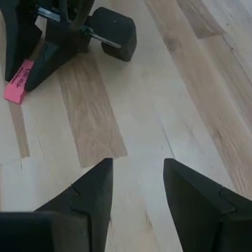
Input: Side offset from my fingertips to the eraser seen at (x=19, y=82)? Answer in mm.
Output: Left by 114 mm
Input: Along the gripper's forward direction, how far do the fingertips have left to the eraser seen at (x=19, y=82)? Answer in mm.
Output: 145 mm
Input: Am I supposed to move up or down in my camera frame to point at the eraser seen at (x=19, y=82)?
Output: Up
